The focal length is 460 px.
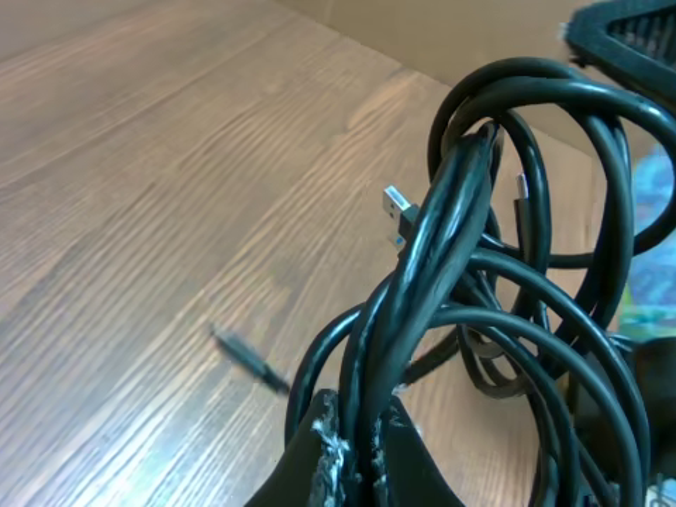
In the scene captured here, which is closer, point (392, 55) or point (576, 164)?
point (576, 164)

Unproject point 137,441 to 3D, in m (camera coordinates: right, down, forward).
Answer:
(-0.147, 0.138, 0.344)

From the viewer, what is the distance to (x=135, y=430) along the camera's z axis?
34.9 centimetres

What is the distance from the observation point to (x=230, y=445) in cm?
35.6

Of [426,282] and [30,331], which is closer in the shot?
[426,282]

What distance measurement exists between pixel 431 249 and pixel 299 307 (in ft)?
1.180

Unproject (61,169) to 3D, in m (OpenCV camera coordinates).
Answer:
(-0.283, -0.086, 0.486)

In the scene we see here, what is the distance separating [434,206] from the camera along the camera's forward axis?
0.100 m

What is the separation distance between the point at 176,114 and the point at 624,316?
0.994 meters

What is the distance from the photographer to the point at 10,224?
0.433 meters

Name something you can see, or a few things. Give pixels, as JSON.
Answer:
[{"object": "cables", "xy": [479, 268]}]

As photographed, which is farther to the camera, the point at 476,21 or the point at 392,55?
the point at 392,55

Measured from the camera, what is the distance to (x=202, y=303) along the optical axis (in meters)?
0.426

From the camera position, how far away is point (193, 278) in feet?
1.448

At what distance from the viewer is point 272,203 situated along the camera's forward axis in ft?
1.719

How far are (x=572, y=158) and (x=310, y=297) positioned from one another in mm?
555

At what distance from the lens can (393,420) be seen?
7.9 cm

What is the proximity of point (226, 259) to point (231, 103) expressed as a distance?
0.263 m
